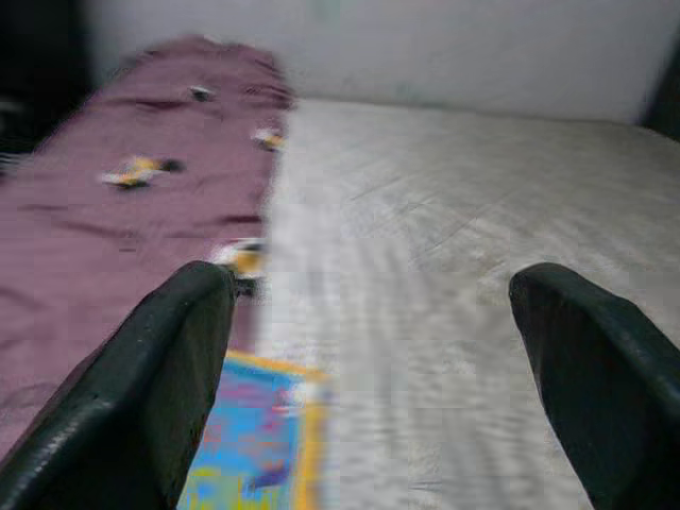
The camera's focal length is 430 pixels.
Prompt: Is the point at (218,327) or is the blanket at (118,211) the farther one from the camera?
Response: blanket at (118,211)

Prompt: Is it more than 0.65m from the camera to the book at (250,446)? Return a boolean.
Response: false

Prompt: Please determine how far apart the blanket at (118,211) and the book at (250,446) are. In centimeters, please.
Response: 44.9

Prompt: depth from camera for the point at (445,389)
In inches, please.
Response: 17.9

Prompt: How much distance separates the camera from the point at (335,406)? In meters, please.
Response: 0.425

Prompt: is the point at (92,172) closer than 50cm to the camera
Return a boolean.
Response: false

